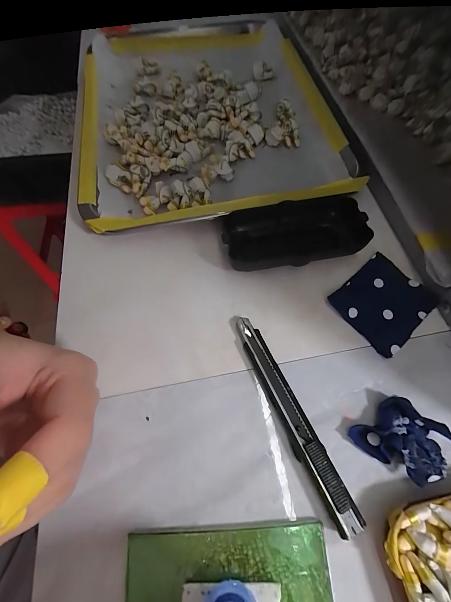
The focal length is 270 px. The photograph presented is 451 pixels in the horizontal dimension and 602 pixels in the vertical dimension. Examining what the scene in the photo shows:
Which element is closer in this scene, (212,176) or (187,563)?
(187,563)

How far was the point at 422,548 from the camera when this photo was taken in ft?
0.44

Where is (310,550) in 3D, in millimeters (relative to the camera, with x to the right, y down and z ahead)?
(45, 132, 142)

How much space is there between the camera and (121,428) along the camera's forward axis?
17.2cm

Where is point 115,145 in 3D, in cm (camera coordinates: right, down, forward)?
(-11.6, -16.5, 28.2)

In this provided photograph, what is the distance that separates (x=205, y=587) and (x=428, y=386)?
0.17 meters

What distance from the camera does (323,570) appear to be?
13.8 centimetres

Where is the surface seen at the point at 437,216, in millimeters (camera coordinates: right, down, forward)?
(185, -74, 233)

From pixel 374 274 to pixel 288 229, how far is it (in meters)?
0.08

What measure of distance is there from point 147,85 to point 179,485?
0.40 metres

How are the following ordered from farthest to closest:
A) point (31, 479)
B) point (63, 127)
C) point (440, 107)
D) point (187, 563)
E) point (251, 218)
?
point (63, 127)
point (440, 107)
point (251, 218)
point (187, 563)
point (31, 479)

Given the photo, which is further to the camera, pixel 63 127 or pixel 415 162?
pixel 63 127

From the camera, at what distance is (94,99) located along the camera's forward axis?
0.30m

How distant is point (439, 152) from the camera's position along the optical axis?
243 mm

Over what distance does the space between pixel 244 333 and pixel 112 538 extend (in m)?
0.14

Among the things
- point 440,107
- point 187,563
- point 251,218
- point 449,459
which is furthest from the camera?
point 440,107

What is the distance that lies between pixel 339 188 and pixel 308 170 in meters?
0.06

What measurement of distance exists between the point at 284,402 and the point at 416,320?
11.9 cm

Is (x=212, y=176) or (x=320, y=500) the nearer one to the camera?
(x=320, y=500)

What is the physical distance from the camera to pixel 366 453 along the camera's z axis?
0.535ft

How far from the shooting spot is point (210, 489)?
158 millimetres

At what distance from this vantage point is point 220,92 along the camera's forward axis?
0.996 ft

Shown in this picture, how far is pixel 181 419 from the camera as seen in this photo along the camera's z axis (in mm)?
173
